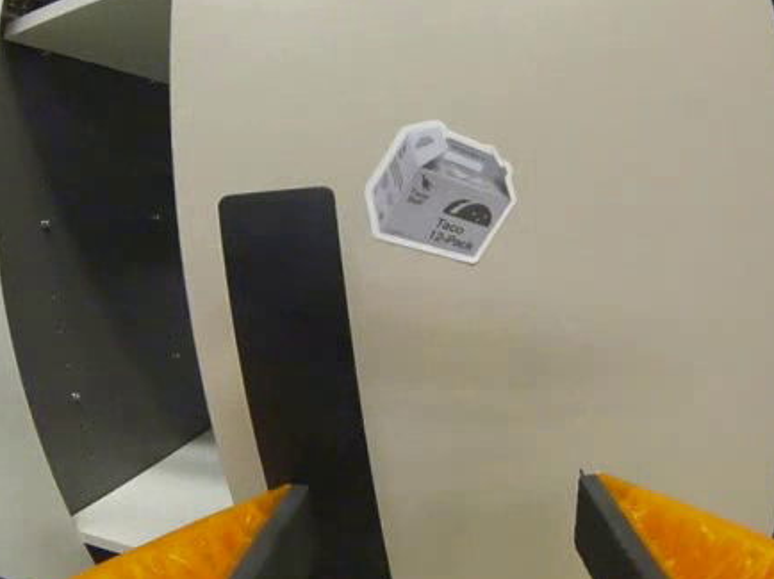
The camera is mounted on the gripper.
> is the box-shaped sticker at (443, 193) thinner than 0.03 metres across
No.
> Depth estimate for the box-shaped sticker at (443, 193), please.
21.0 centimetres.
